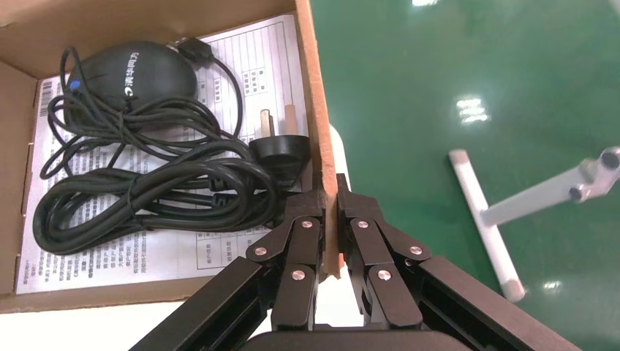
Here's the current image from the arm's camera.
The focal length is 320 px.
Find the real distance, not the image one, between pixel (556, 320) and pixel (352, 120).
3.1 feet.
Work out whether pixel (556, 320) or pixel (357, 15) is the more distant one.
Pixel (357, 15).
Roughly how far is pixel (595, 50) from pixel (357, 15) in the actual scene?
3.4 feet.
